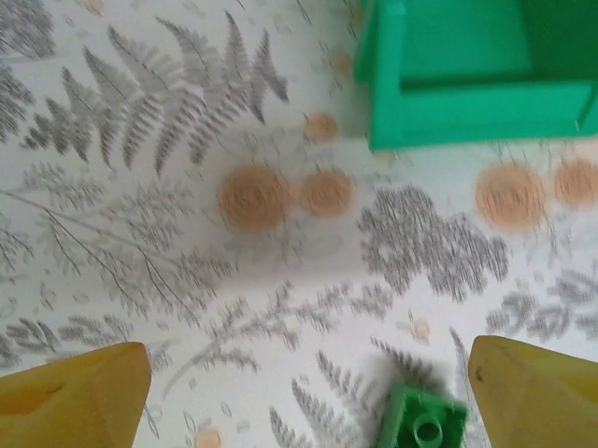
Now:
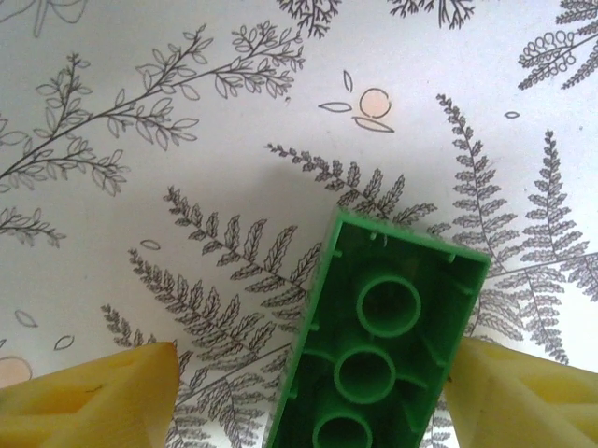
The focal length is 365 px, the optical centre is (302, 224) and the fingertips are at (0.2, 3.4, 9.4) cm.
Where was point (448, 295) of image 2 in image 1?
[453, 426]
